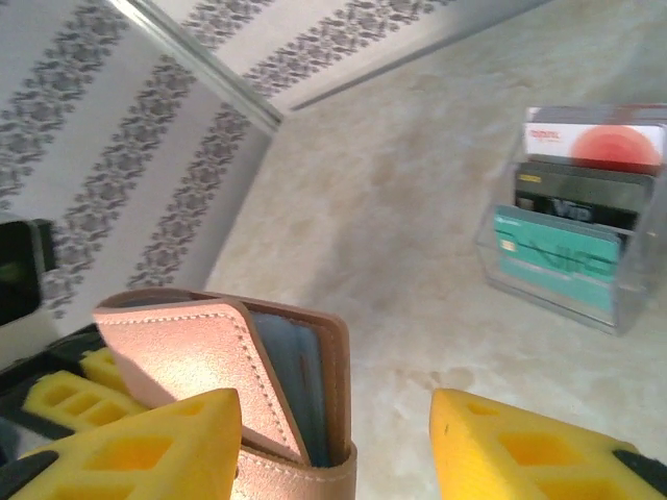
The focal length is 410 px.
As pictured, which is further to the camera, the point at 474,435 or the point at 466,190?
the point at 466,190

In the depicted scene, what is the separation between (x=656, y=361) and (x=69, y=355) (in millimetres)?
312

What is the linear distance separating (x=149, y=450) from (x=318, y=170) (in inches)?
23.08

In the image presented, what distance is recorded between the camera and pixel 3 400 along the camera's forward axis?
141 millimetres

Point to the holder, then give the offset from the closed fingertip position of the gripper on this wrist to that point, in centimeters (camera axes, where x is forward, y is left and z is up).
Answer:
(224, 364), offset (1.4, 2.9, 0.6)

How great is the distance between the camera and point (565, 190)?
0.274 m

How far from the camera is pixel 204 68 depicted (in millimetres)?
774

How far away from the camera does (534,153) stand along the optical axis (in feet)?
0.976

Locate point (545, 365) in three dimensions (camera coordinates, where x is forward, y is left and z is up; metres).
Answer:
(0.284, -0.148, -0.077)

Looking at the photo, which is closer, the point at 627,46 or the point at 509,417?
the point at 509,417

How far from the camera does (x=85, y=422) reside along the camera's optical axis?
0.132 m

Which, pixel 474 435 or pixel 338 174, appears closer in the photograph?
pixel 474 435

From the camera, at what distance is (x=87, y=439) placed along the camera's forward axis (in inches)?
2.65

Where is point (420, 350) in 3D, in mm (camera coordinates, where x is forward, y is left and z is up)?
(361, -76, -85)

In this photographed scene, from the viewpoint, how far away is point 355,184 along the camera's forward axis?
54.6 cm

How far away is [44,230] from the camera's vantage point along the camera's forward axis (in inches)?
6.68

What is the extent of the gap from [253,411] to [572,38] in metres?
0.466

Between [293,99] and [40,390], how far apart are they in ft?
2.476

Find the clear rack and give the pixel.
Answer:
[625,302]
